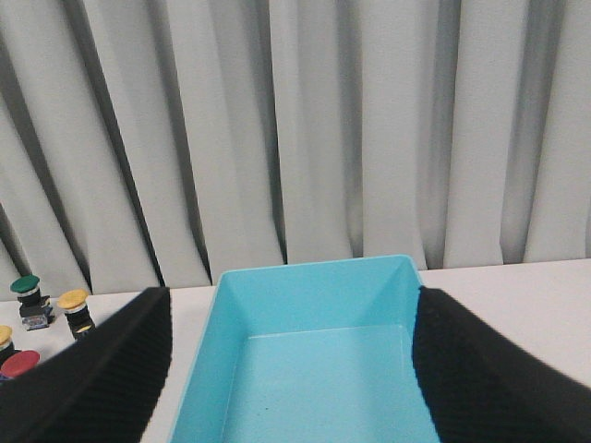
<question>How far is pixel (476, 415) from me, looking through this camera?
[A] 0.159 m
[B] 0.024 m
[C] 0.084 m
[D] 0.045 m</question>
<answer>C</answer>
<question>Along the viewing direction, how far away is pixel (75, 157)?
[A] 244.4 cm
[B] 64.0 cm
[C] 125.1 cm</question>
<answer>B</answer>
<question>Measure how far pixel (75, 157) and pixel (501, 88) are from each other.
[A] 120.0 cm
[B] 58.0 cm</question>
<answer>B</answer>
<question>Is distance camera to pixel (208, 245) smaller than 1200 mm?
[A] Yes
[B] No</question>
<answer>A</answer>
